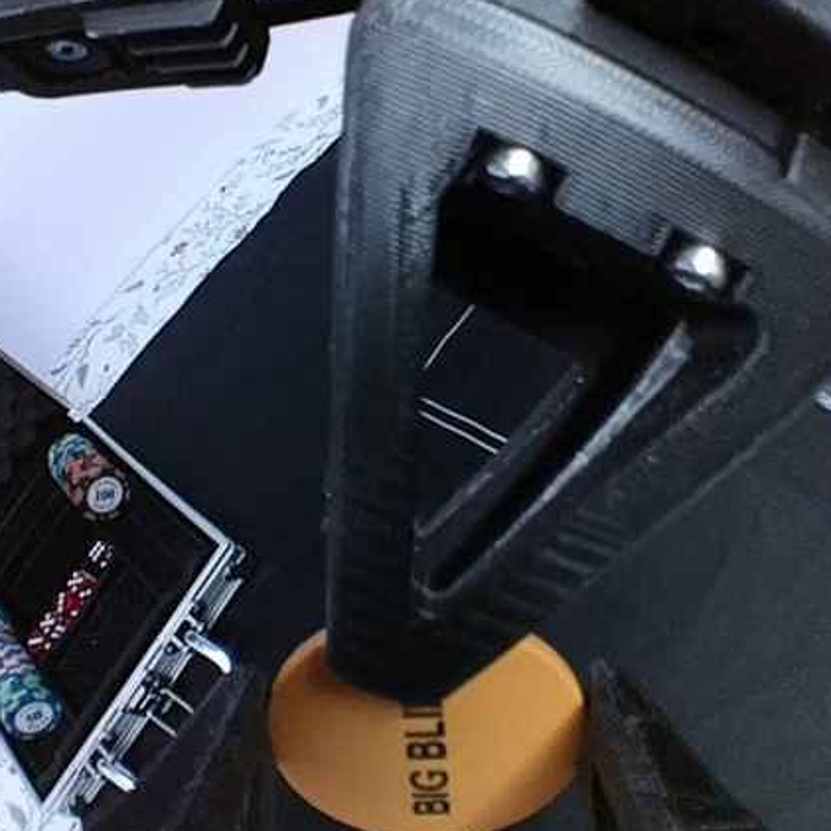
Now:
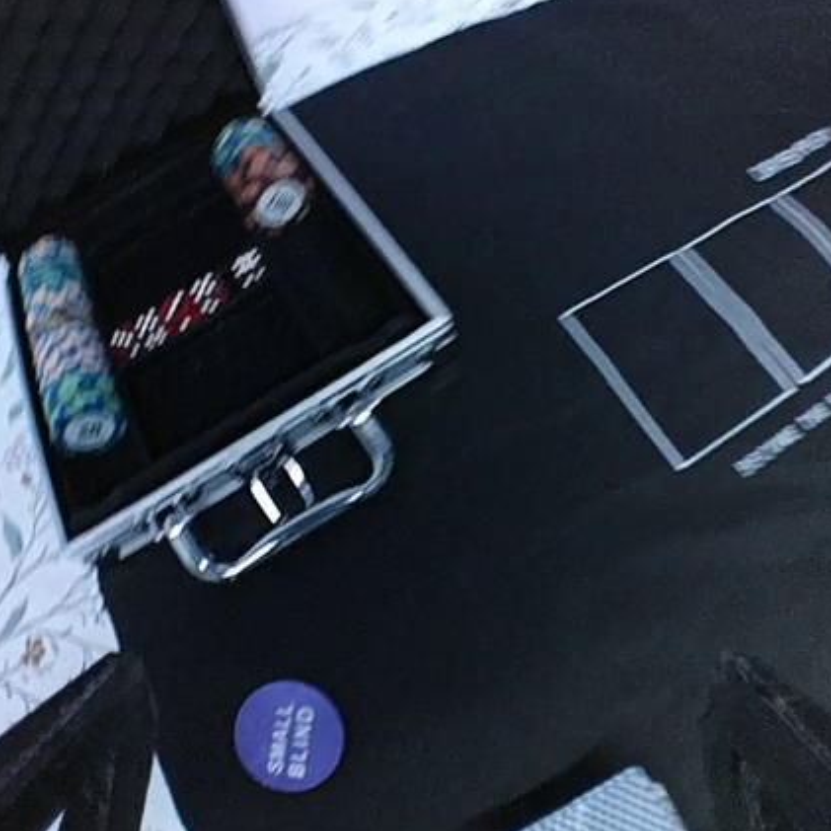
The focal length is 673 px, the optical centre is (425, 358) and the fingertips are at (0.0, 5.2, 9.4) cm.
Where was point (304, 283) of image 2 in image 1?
[137, 550]
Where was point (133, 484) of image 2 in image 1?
[66, 743]
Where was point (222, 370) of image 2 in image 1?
[110, 638]
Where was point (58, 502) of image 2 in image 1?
[27, 776]
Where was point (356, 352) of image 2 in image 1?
[176, 591]
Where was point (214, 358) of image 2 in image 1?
[102, 631]
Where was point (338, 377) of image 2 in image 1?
[171, 615]
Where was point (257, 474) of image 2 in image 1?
[149, 707]
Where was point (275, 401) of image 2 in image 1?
[138, 647]
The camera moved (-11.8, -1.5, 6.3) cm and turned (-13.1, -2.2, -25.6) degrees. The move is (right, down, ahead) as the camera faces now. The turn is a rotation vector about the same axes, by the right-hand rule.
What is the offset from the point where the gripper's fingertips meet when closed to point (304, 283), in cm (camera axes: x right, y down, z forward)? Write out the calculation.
In image 1: (137, 550)
Lens distortion: too large to triangulate
Depth ≈ 33.9 cm
Right of the camera = (x − centre x) × depth / focal length = (304 − 425) × 33.9 / 673 = -6.1 cm
Down from the camera = (y − centre y) × depth / focal length = (283 − 358) × 33.9 / 673 = -3.8 cm
From the fingertips = (right, down, depth) − fingertips = (-6.1, -3.8, 33.9) − (0.0, 5.2, 9.4) = (-6.1, -9.0, 24.5) cm
Between the fingers? no
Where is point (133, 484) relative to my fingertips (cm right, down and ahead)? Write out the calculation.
In image 1: (66, 743)
Lens distortion: too large to triangulate
Depth ≈ 26.9 cm
Right of the camera ≈ -12.6 cm
Down from the camera ≈ 5.5 cm
From the fingertips = (right, down, depth) − fingertips = (-12.6, 5.5, 26.9) − (0.0, 5.2, 9.4) = (-12.6, 0.3, 17.5) cm
Between the fingers? no
